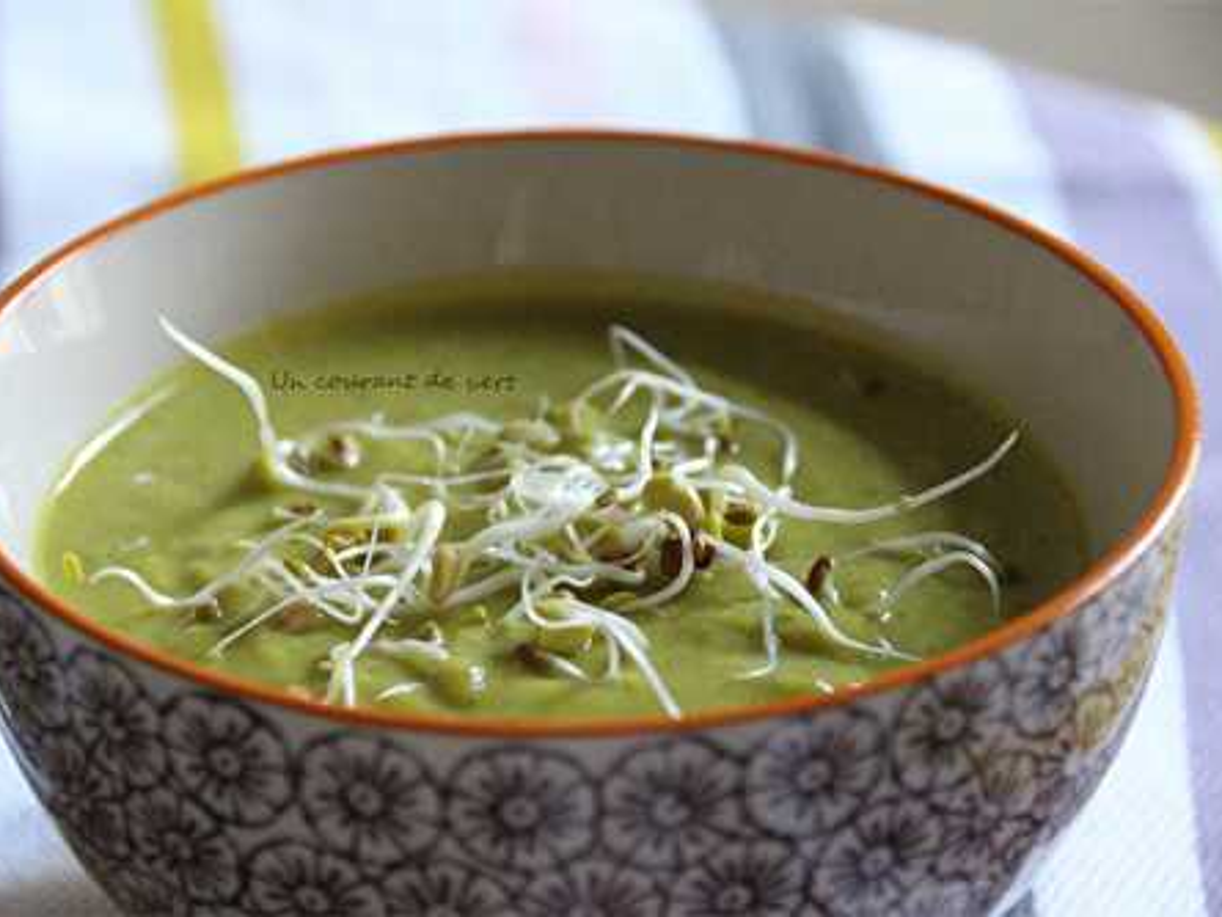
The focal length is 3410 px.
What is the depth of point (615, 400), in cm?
44.9
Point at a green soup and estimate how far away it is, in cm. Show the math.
Position in the image: (557, 502)
Edge pixels: (45, 519), (1069, 502)
Apparent span = √((1069 − 45)² + (519 − 502)²) = 1024 px
Real span ≈ 12.4 cm
Distance from the camera = focal length × real span / apparent span = 3410 × 12.4 / 1024 = 41.3 cm
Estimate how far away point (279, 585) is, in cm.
39.7
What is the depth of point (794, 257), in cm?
46.8
